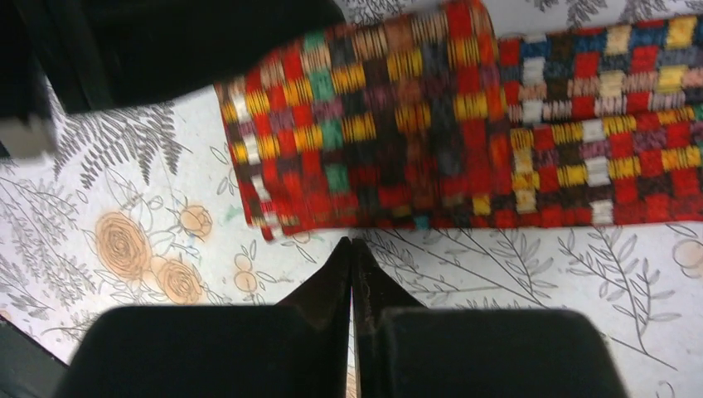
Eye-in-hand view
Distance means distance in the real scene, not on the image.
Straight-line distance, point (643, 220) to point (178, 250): 0.197 m.
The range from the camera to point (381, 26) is 0.084 m.
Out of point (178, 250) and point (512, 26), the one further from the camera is point (178, 250).
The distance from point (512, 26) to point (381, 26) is 0.059 m.
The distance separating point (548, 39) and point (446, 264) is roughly 0.085 m.
